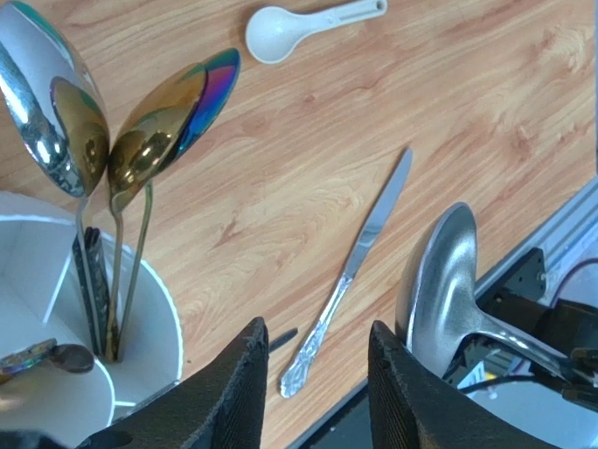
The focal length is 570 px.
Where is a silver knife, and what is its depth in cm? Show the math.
Pixel: (295, 376)
Endpoints: (284, 397), (411, 158)
Apparent span = √((411 − 284)² + (397 − 158)²) = 271 px
Real span ≈ 22.8 cm
Distance from the camera = focal length × real span / apparent span = 570 × 22.8 / 271 = 48.0 cm
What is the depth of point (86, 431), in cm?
23.5
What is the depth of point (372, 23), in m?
0.43
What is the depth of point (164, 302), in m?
0.27
